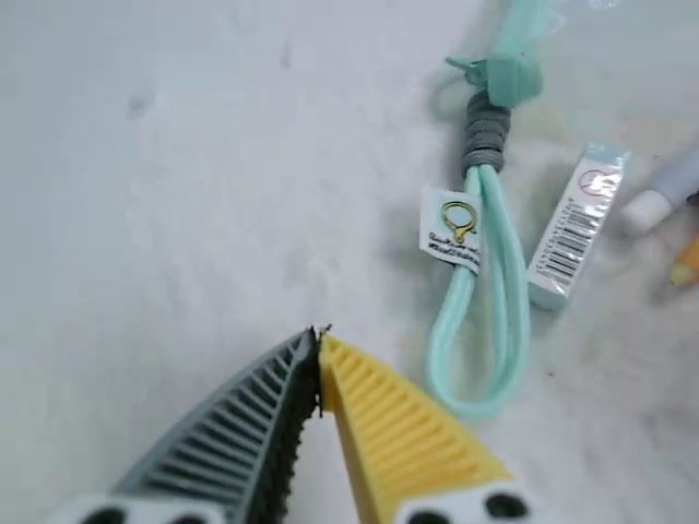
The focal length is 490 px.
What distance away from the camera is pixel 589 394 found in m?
0.147

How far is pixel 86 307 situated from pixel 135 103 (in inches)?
4.54

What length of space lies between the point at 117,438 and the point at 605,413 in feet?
0.532

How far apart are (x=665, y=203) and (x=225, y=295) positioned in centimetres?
15.5

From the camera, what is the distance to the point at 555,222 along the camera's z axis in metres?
0.157

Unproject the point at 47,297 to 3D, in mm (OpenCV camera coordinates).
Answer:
(-130, 15, 213)

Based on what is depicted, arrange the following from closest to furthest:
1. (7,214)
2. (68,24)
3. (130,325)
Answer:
(130,325), (7,214), (68,24)

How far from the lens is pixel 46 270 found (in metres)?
0.220

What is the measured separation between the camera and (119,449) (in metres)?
0.175

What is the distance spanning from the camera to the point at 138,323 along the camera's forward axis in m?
0.196

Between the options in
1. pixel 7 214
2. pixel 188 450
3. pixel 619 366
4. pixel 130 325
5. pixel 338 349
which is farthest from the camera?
pixel 7 214

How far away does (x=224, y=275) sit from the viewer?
196mm

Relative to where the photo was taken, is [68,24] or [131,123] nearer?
[131,123]

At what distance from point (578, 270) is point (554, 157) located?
0.056m

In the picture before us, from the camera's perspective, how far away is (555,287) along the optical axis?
0.488 ft

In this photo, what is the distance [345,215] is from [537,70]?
84mm

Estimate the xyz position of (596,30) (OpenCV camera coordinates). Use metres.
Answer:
(0.105, -0.099, 0.210)

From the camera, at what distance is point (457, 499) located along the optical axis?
3.03 inches

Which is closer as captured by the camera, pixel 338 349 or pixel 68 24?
pixel 338 349

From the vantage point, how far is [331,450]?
0.158 m

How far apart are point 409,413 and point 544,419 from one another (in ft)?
0.223

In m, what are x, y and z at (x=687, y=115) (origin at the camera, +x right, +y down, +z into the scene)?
(0.125, -0.055, 0.183)

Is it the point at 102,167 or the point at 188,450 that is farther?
the point at 102,167
